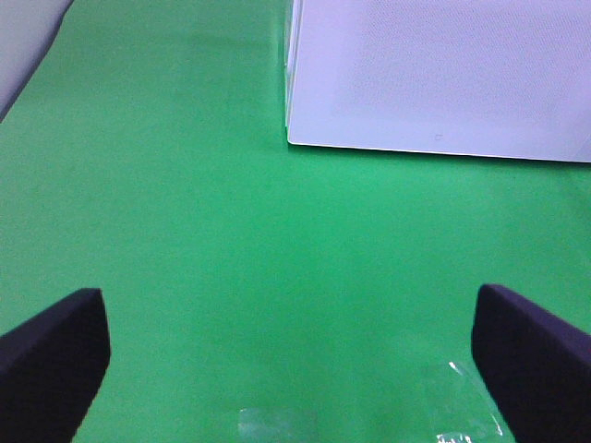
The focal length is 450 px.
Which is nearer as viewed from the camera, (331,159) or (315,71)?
(315,71)

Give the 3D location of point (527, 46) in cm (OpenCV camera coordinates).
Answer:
(21.0, -13.9, 41.4)

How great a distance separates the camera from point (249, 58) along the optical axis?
24.92 inches

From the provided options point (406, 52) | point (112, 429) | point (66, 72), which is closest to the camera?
point (112, 429)

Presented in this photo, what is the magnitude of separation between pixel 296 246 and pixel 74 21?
51.1 cm

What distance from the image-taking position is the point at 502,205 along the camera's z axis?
0.47m

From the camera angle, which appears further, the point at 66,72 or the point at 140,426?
the point at 66,72

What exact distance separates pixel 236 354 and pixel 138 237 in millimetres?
150

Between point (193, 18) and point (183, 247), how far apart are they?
1.391 ft

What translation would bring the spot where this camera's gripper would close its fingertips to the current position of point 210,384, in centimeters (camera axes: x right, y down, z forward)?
(-6.3, 10.5, 22.2)

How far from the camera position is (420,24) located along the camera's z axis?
401 mm

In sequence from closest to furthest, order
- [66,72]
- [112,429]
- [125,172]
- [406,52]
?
1. [112,429]
2. [406,52]
3. [125,172]
4. [66,72]

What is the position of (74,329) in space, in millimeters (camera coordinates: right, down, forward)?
(-49, 28, 102)

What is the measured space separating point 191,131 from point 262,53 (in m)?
0.19

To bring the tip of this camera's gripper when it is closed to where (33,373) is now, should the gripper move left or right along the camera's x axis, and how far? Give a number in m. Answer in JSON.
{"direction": "left", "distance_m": 0.050}

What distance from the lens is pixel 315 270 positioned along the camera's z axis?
1.352 feet

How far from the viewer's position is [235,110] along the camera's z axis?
558 mm

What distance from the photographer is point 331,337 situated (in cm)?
37.1

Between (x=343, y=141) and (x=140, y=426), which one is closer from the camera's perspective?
(x=140, y=426)

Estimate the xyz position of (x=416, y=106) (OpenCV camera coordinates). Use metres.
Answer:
(0.125, -0.096, 0.463)

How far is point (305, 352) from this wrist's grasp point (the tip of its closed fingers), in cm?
25.7

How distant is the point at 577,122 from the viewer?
0.47 metres

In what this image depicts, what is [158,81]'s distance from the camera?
0.59 meters

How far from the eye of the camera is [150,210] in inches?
17.71

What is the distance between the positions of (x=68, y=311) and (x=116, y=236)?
0.35 m

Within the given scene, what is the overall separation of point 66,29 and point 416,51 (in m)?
0.51

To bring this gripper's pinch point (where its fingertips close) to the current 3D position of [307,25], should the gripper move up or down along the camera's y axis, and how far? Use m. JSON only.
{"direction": "up", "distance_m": 0.186}
